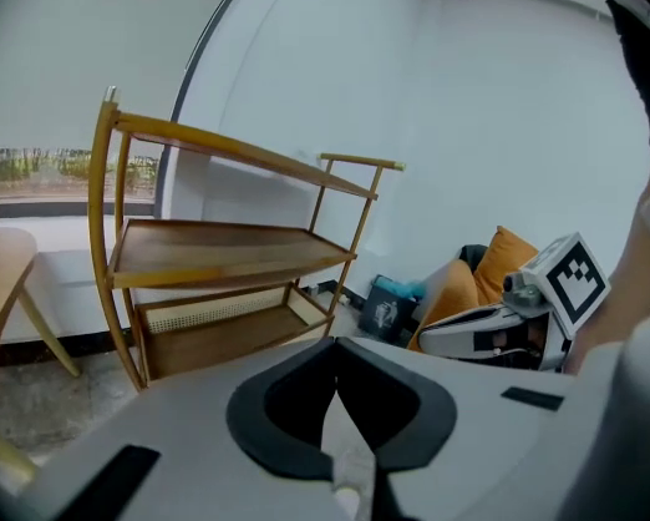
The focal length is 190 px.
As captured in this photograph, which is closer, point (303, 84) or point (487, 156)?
point (303, 84)

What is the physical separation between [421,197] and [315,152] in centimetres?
65.9

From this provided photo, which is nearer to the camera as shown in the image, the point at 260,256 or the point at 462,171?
the point at 260,256

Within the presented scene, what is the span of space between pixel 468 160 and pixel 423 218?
0.42m

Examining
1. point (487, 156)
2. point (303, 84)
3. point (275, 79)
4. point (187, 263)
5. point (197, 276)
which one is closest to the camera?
point (197, 276)

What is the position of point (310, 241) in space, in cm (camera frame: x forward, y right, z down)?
(69.4, -5.4, -7.2)

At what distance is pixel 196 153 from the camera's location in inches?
15.73

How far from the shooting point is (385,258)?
1137 mm

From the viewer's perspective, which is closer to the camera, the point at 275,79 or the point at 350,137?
the point at 275,79

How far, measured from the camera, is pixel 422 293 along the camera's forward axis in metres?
0.90

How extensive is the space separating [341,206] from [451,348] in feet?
2.88

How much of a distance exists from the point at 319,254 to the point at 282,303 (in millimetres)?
442

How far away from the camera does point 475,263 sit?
75.6cm

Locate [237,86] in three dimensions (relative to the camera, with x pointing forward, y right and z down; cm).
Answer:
(38.4, -26.0, -48.8)

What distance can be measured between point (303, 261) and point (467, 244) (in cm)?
89.7

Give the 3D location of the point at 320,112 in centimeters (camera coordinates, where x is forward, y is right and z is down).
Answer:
(61.9, -2.4, -58.5)

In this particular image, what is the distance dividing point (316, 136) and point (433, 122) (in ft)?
2.50

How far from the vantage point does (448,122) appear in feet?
2.58

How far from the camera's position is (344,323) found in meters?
1.02

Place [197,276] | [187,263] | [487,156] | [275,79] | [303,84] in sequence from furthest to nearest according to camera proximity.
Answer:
[487,156] → [303,84] → [275,79] → [187,263] → [197,276]

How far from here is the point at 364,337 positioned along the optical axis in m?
0.95

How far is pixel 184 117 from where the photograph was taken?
0.34m

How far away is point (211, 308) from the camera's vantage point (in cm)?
63.7
